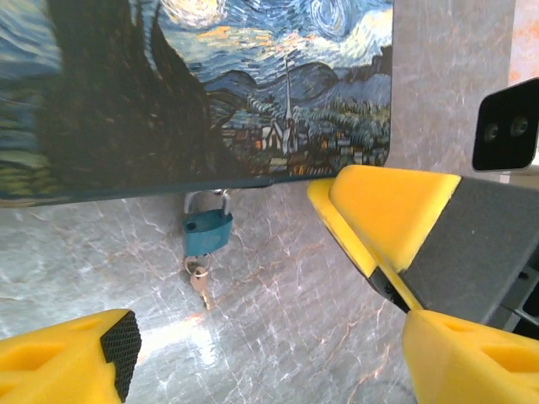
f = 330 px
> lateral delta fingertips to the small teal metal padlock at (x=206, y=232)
left: 0.033 m
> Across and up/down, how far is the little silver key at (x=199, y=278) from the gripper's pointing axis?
left: 0.041 m and down: 0.052 m
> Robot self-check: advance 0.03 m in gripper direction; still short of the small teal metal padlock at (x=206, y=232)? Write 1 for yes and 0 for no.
1
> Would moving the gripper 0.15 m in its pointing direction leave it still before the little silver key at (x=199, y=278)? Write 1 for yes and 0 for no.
0
